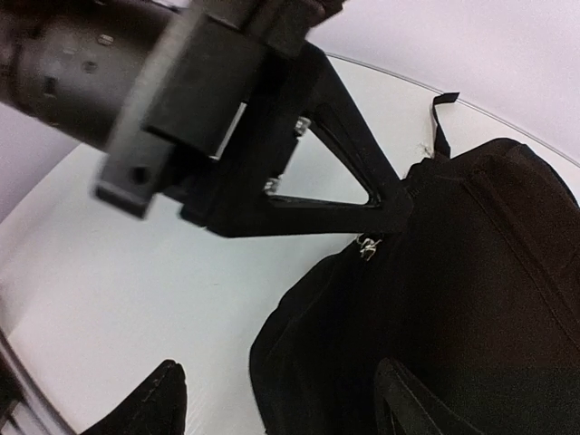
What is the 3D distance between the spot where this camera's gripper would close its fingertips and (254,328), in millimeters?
190

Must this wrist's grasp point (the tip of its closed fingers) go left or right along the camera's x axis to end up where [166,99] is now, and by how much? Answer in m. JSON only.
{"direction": "left", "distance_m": 0.026}

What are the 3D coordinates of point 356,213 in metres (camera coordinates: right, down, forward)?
(0.027, -0.002, 0.115)

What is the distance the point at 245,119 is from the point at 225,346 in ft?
0.77

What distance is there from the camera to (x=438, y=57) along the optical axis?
0.49 metres

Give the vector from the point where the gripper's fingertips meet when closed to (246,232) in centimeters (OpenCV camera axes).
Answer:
(-1.4, -4.7, 0.3)

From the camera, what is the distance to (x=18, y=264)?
310mm

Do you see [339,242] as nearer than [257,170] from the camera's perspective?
No

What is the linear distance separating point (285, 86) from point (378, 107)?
1.429ft

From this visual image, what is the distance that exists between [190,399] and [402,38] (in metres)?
0.66

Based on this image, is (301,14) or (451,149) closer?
(301,14)

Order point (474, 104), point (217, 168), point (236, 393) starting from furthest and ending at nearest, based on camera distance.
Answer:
1. point (474, 104)
2. point (236, 393)
3. point (217, 168)

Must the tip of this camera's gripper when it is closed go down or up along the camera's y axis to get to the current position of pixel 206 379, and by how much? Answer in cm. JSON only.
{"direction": "down", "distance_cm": 9.2}

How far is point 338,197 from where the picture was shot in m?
0.36

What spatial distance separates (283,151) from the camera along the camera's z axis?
9.4 centimetres

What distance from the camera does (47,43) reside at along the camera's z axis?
0.07 m

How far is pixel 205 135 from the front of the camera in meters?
0.06

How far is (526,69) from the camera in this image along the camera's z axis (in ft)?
1.32

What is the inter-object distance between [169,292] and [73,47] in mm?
264

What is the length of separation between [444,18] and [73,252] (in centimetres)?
68.6

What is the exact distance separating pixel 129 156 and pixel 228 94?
0.081ft

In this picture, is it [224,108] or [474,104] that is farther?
[474,104]

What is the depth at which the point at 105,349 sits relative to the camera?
25.8 cm

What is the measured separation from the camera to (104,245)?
328mm

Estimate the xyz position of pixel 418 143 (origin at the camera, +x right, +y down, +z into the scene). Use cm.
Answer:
(19.6, -10.9, 41.9)

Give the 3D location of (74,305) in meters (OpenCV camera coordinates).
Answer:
(-0.230, 0.097, 0.283)

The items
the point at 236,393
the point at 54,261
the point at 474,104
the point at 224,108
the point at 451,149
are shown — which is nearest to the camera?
the point at 224,108
